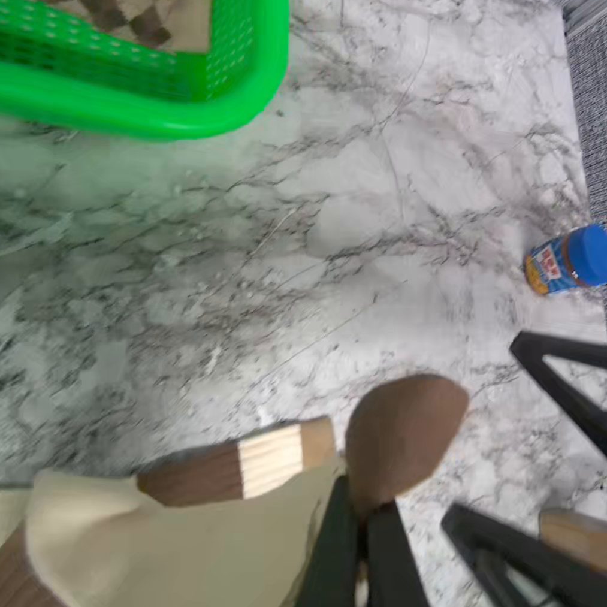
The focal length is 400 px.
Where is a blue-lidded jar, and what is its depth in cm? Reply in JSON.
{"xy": [577, 258], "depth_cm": 40.2}
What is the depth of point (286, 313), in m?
0.30
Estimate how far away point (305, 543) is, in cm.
11.9
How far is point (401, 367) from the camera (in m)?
0.35
